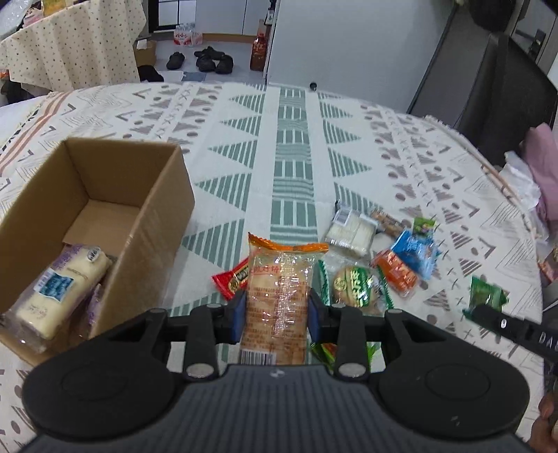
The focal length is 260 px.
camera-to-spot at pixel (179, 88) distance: 0.467 m.
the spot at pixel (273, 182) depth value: 0.335 m.
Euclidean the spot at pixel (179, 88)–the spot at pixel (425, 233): 0.534 m.
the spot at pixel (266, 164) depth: 0.355 m.
